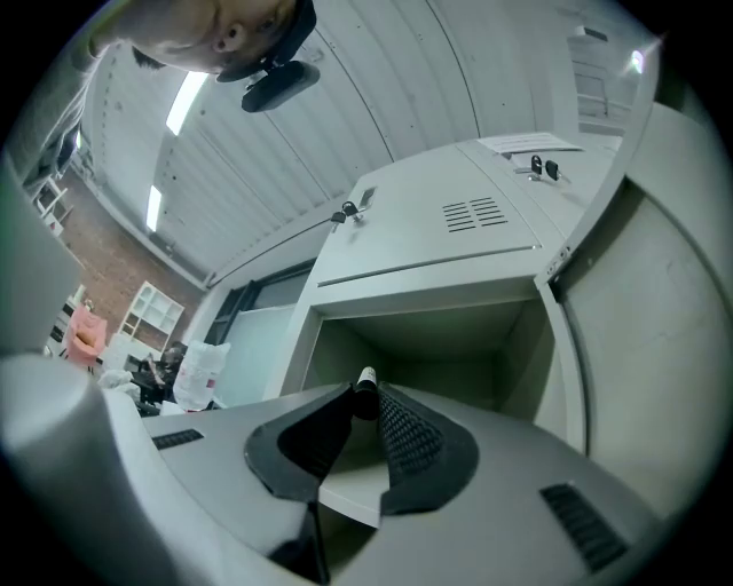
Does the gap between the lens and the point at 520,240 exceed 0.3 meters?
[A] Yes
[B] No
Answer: B
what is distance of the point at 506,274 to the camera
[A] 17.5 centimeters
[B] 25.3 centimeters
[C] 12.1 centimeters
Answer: C
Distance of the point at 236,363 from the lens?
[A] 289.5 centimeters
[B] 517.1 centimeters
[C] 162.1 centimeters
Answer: C
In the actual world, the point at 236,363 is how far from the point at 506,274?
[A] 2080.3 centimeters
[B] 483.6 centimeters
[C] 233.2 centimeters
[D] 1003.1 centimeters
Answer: C
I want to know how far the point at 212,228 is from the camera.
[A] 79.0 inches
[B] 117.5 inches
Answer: A
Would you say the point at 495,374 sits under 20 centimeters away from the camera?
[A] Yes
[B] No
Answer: B
